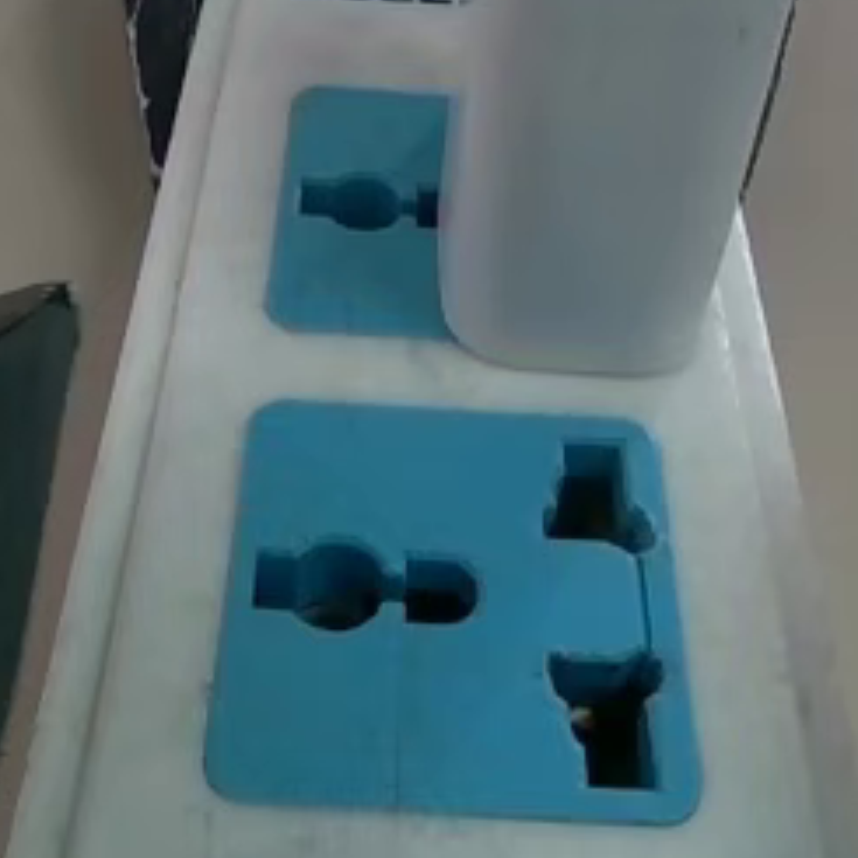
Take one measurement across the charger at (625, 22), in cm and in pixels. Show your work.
Physical size ≈ 2.0 cm
Edges: (472, 9), (783, 36)
Size in pixels = √((783 − 472)² + (36 − 9)²) = 312 px
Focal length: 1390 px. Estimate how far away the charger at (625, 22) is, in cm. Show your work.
Depth = focal length × physical size / size in pixels = 1390 × 2.0 / 312 = 8.9 cm
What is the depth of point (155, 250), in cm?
11.7
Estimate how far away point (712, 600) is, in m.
0.096
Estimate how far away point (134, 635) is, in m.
0.088
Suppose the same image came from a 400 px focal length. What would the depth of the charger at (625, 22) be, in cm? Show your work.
Depth = focal length × physical size / size in pixels = 400 × 2.0 / 312 = 2.6 cm
